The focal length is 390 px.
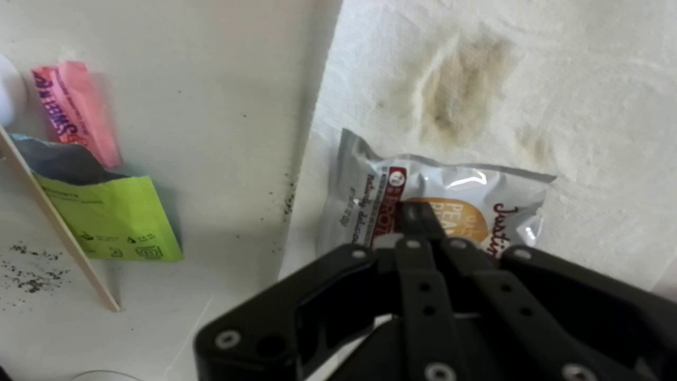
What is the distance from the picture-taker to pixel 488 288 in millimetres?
98

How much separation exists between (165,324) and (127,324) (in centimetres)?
2.3

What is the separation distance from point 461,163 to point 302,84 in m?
0.079

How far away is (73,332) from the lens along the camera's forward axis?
23.1cm

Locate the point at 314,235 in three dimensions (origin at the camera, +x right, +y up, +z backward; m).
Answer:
(-0.013, -0.022, -0.195)

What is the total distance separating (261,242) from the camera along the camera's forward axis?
0.199 meters

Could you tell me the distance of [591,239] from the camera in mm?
186

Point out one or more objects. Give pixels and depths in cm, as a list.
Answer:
- green wrapper (117, 219): 17.5 cm
- bench (211, 133): 17.8 cm
- paper towel (597, 106): 16.3 cm

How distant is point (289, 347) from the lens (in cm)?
8.9

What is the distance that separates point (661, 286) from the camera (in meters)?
0.193

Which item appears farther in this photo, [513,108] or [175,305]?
[175,305]

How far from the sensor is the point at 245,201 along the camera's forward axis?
0.625 ft

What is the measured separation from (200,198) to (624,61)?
19.5cm

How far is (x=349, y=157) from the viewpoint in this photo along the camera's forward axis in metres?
0.173

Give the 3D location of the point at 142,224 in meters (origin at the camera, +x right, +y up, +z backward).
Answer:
(-0.093, -0.015, -0.181)

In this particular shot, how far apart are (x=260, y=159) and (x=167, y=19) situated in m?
0.069

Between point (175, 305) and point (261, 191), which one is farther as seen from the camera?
point (175, 305)

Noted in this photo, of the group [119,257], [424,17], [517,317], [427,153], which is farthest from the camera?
[119,257]
